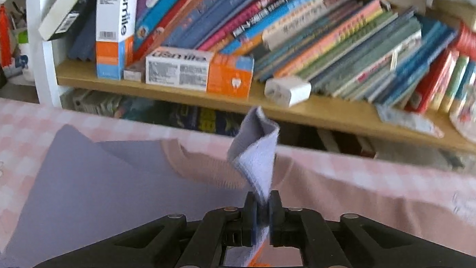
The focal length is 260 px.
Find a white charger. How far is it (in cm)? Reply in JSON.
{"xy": [287, 90], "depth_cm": 32.3}
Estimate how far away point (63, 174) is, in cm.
19.2
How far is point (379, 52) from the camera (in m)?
0.351
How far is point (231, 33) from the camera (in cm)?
33.6
